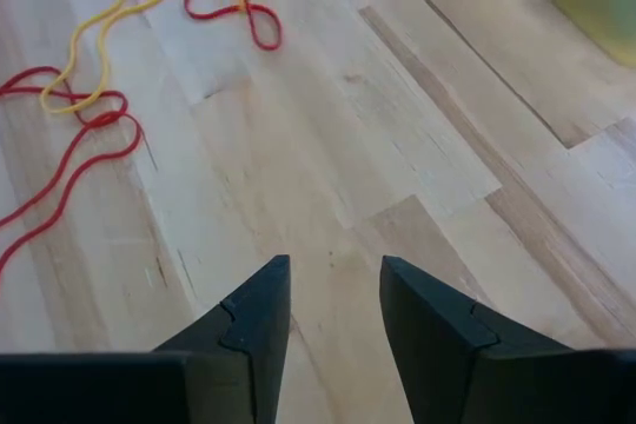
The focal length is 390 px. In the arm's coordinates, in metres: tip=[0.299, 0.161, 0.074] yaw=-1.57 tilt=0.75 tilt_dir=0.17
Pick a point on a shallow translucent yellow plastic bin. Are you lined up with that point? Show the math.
Shallow translucent yellow plastic bin: at (635, 27)
Where the gripper would land if it went straight down: (355, 312)
Offset right in the image ≈ 0.180 m
Offset up in the image ≈ 0.171 m
Image right, in the arm's axes = (cos(yaw), sin(yaw)) = (cos(-1.57), sin(-1.57)) = (0.001, -1.000)
Image up, in the arm's axes = (-sin(yaw), cos(yaw)) = (1.000, 0.001)
Move = offset right · image right + offset up · image up = 0.180 · (0.001, -1.000) + 0.171 · (1.000, 0.001) = (0.171, -0.180) m
New position = tip + move = (0.299, 0.161) + (0.171, -0.180) = (0.470, -0.019) m
Length of the move = √(0.171² + (-0.180)²) = 0.248 m
Lined up (within 0.02 m)? 0.248 ≥ 0.02, so no
